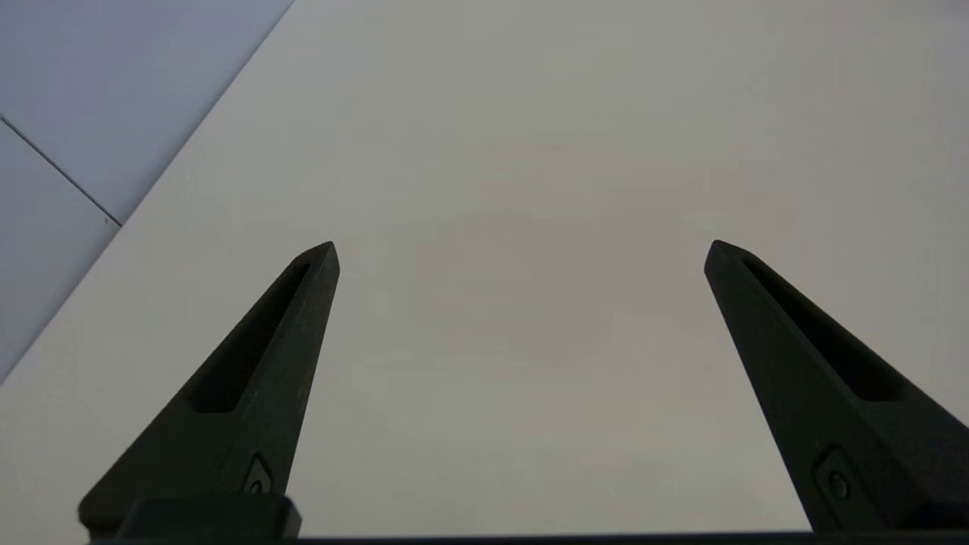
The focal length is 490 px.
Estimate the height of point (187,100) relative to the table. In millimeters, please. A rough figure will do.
Measured up from the table, point (187,100) is at 17 mm.
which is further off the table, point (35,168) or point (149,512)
Of point (35,168) and point (149,512), point (149,512) is higher.
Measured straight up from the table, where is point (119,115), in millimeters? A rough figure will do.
Measured up from the table, point (119,115) is at 45 mm.
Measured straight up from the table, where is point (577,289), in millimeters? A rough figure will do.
Measured up from the table, point (577,289) is at 0 mm.
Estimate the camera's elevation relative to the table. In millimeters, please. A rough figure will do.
The camera is 202 mm above the table.
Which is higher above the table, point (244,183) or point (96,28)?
The one that's higher is point (96,28).
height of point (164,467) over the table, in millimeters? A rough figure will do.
Point (164,467) is 143 mm above the table.
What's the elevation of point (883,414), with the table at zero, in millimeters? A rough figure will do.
Relative to the table, the height of point (883,414) is 126 mm.
